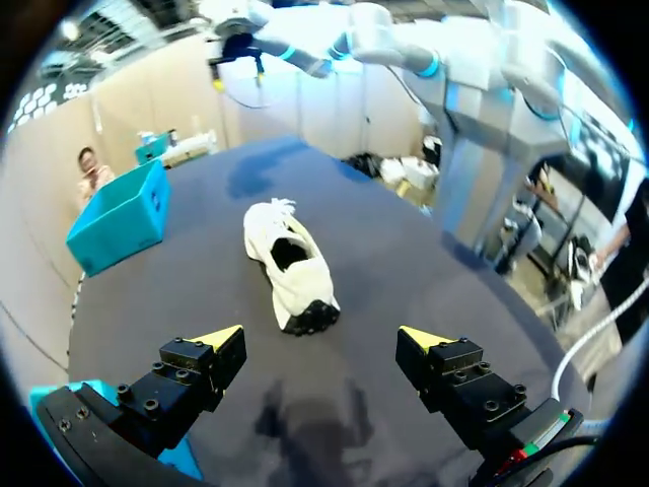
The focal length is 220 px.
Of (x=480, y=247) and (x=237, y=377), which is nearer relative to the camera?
(x=237, y=377)

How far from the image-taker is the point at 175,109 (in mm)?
1487

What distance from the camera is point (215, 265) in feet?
1.254

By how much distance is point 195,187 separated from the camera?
0.648 meters

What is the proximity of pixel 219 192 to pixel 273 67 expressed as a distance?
144.1 centimetres

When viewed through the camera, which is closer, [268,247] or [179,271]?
[268,247]

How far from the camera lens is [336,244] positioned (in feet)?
1.415

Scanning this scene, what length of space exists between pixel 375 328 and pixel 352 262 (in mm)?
137

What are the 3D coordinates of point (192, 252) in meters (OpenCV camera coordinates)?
(-0.286, 0.008, 0.408)

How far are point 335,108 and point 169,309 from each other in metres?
2.445

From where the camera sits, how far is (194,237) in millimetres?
444

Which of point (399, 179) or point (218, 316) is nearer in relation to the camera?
point (218, 316)

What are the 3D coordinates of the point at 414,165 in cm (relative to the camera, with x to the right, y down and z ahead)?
(110.3, -99.5, 228.0)

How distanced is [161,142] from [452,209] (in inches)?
81.52

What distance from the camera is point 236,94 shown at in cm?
163.1

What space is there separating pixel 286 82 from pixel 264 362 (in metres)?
2.365

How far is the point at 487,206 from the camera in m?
0.596

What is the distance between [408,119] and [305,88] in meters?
1.445

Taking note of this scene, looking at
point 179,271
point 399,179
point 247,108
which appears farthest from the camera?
point 399,179

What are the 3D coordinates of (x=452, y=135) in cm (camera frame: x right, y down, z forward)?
(47.9, -41.6, 60.1)

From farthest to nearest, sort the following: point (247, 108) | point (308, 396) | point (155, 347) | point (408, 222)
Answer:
point (247, 108) → point (408, 222) → point (155, 347) → point (308, 396)

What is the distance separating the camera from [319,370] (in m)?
0.248

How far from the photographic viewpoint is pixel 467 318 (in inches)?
11.63
